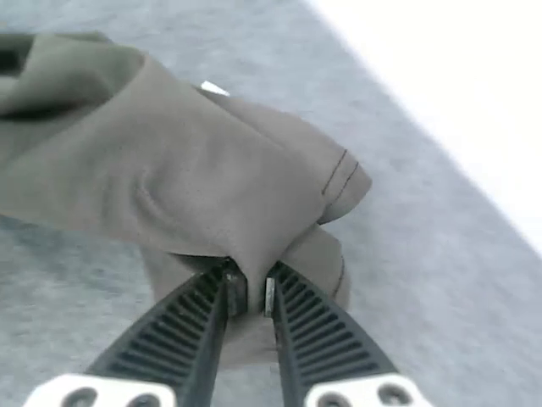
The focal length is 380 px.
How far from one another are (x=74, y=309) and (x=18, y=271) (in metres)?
0.043

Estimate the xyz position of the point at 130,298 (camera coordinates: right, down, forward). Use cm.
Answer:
(-10.5, 6.7, 27.2)

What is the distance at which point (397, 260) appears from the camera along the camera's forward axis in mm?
355

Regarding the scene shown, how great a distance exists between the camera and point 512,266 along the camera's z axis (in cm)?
40.6

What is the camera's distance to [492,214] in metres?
0.403

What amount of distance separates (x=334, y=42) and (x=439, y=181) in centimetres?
17.0

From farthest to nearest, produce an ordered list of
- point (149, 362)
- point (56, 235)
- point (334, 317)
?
1. point (56, 235)
2. point (334, 317)
3. point (149, 362)

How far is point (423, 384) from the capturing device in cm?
35.1

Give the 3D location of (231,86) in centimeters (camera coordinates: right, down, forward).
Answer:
(-3.9, -9.6, 31.3)

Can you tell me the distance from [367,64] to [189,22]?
0.540 feet

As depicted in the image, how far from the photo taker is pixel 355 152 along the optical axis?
1.147 feet

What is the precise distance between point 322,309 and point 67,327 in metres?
0.221

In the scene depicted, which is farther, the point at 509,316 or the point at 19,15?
the point at 509,316

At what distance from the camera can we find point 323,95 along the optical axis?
34.2 cm

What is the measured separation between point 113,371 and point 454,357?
37.0 cm

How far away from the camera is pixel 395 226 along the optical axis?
0.358 meters

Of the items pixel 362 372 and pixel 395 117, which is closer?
pixel 362 372

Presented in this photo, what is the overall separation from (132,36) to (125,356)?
27.2 centimetres

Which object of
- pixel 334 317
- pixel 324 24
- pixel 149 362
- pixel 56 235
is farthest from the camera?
pixel 324 24

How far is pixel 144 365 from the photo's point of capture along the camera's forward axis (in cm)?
8.1

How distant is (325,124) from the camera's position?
1.118 feet

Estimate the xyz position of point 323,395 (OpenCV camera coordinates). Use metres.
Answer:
(0.009, 0.038, 0.075)

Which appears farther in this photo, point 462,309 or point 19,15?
point 462,309
